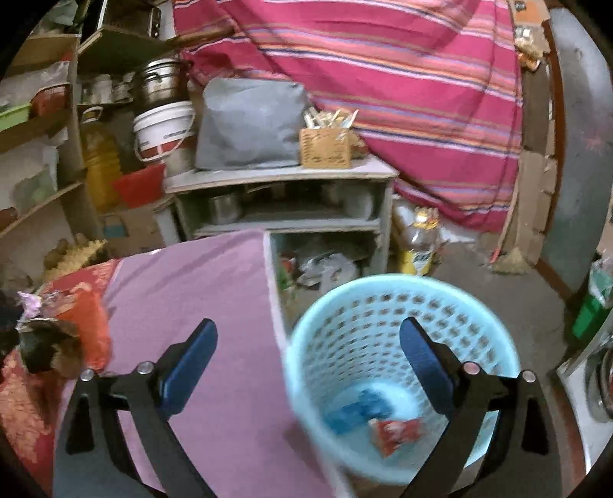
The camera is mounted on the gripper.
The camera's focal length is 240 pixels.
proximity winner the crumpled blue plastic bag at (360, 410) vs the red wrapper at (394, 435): the red wrapper
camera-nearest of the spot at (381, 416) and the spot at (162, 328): the spot at (162, 328)
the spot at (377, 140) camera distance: 0.921 m
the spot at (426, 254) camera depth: 0.962 m
